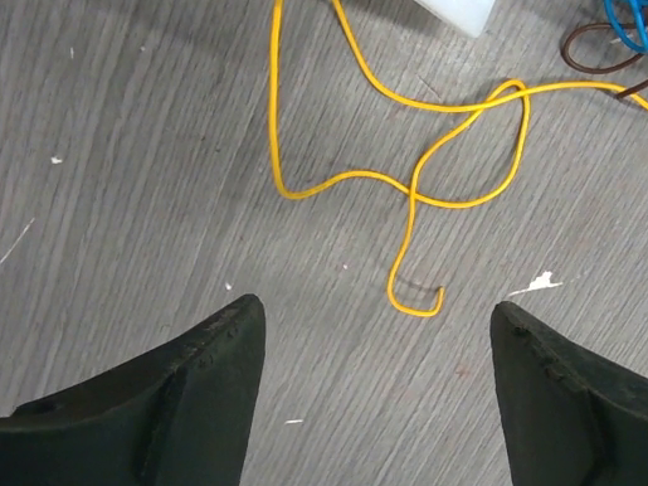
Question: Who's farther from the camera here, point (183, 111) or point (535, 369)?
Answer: point (183, 111)

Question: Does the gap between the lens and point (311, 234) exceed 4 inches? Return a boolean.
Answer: true

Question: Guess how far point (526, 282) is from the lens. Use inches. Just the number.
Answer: 8.6

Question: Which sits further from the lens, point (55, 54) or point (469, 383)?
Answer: point (469, 383)

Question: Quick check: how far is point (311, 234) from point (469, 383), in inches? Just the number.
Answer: 3.9

